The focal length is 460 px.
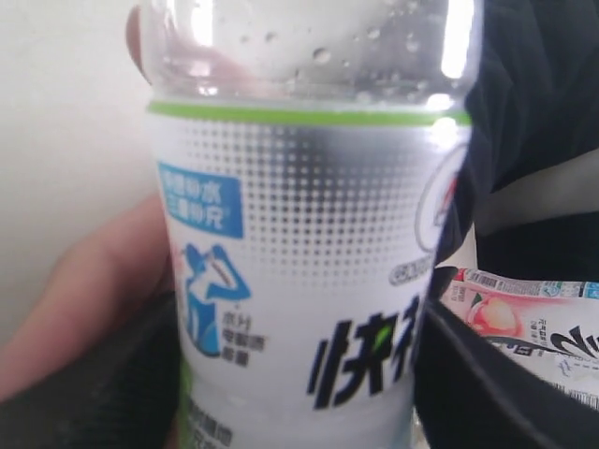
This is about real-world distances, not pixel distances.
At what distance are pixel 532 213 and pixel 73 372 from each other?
0.689m

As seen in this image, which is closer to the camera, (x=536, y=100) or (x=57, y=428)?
(x=57, y=428)

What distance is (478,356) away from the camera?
8.7 cm

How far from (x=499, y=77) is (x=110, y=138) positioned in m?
0.275

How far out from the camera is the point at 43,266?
184mm

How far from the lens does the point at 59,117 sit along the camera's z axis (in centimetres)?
18.9

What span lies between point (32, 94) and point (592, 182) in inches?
24.03

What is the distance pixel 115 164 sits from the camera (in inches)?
8.20

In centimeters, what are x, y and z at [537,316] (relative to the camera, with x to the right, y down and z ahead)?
(21.3, 10.0, 41.4)

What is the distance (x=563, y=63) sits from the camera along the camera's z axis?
0.386 m

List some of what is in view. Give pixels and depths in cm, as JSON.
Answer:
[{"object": "pink-labelled bottle", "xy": [525, 313], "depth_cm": 42.0}]

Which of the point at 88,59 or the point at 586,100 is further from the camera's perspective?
the point at 586,100

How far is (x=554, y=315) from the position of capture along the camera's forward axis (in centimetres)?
40.5

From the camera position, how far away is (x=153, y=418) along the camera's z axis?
0.308 ft

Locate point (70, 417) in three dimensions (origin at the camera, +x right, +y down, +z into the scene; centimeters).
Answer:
(-3.1, 2.9, 6.4)

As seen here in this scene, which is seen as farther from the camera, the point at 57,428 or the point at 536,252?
the point at 536,252

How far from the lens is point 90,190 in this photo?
7.83 inches

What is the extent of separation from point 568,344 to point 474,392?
0.390 m
